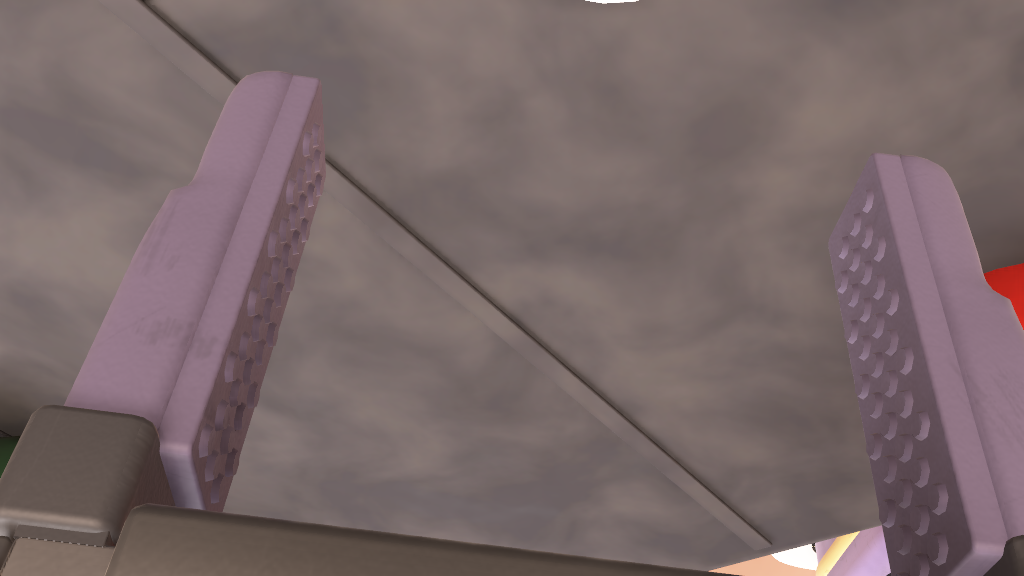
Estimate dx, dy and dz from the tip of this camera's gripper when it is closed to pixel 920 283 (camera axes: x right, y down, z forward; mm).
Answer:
(35, 16, -21)

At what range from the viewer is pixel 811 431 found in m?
0.33

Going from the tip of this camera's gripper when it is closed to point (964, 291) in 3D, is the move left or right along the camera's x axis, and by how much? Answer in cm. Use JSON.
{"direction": "right", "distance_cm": 3.9}

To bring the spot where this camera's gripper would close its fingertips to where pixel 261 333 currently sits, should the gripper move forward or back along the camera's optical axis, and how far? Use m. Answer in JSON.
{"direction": "back", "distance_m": 0.025}

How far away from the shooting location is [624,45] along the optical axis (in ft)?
0.73

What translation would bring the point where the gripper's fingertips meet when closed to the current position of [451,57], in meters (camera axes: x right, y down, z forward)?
(-0.024, -0.037, 0.100)

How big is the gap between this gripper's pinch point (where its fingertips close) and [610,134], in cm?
11.6

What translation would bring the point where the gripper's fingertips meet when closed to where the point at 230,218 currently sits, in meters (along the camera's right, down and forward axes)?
(-0.039, 0.009, -0.026)

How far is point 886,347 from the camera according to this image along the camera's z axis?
0.11 meters

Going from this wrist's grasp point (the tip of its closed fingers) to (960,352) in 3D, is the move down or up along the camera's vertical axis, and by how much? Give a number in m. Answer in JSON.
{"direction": "down", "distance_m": 0.023}

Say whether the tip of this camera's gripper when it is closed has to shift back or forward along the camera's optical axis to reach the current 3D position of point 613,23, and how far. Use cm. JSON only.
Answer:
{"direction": "forward", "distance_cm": 9.0}

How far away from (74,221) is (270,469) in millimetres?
132

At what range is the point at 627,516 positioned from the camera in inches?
14.91

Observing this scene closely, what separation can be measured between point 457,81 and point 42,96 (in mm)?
106

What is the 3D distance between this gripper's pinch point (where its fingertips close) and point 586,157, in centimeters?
12.0

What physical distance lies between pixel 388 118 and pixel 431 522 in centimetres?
20.3

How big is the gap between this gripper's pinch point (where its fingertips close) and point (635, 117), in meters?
0.11

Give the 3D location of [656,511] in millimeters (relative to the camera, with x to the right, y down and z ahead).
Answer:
(55, 85, 374)

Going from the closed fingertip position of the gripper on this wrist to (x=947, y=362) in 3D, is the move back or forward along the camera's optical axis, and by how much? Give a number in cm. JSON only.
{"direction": "back", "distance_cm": 2.8}

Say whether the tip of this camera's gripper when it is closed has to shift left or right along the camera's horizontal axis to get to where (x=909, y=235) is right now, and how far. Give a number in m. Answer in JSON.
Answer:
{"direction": "right", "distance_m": 0.036}
